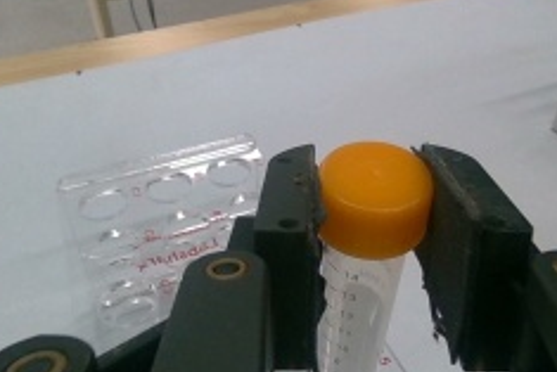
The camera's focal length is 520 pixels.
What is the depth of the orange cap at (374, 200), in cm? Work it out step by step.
Actual size: about 1.9 cm
Endpoints: (323, 200), (430, 200)
Size in pixels = 430 - 323 = 107 px
Depth = focal length * actual size / size in pixels = 520 * 1.9 / 107 = 9.2 cm
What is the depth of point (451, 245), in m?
0.09
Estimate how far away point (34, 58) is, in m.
0.47
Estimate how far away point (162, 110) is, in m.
0.37
